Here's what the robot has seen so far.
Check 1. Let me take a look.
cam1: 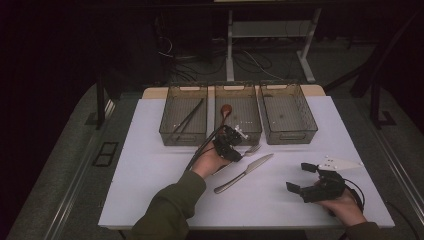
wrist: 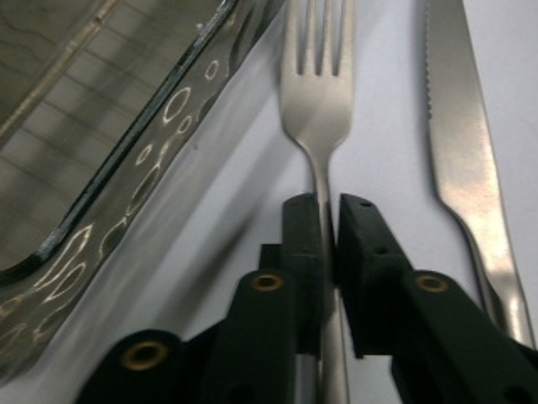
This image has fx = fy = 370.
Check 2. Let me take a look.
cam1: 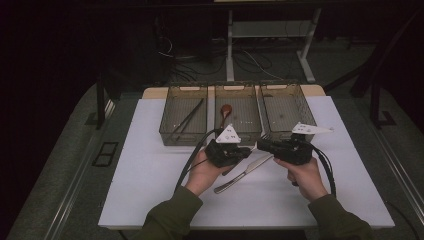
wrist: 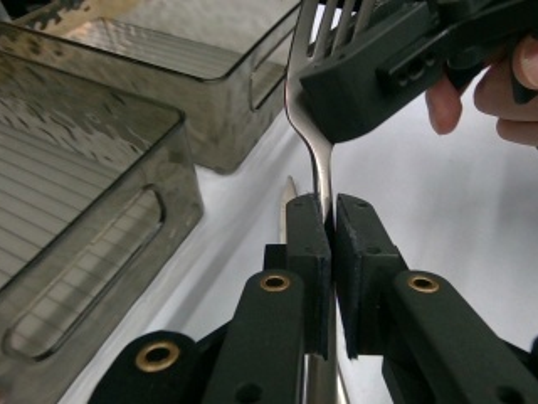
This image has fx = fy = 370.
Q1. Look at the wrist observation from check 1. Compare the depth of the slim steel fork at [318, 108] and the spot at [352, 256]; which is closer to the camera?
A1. The spot at [352, 256].

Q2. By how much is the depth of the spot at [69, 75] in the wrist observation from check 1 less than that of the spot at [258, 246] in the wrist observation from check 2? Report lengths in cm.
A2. 10.3 cm.

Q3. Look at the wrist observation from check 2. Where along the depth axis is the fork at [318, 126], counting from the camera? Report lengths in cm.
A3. Approximately 10.1 cm.

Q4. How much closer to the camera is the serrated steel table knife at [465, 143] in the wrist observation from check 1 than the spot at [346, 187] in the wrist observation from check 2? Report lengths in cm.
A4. 13.7 cm.

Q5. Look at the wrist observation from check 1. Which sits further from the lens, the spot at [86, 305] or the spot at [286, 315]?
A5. The spot at [86, 305].

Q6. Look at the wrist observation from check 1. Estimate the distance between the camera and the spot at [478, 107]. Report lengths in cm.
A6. Approximately 11.9 cm.

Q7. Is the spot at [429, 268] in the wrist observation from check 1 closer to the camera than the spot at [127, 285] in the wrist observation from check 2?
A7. Yes.

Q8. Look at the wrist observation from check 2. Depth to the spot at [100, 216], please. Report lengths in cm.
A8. Approximately 15.1 cm.

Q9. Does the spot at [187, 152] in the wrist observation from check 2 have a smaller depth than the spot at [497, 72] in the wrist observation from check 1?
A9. No.

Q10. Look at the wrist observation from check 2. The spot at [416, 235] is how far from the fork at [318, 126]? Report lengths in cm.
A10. Approximately 15.5 cm.

